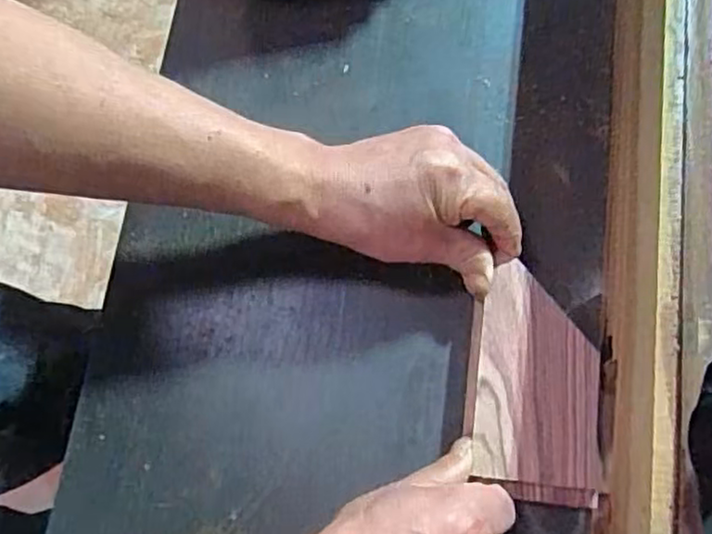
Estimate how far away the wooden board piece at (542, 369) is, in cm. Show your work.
Opposite edges: (517, 260), (523, 500)
Real span ≈ 14.4 cm
Span in pixels = √((523 − 517)² + (500 − 260)²) = 240 px
Focal length ≈ 670 px
Distance = focal length × real span / span in pixels = 670 × 14.4 / 240 = 40.2 cm
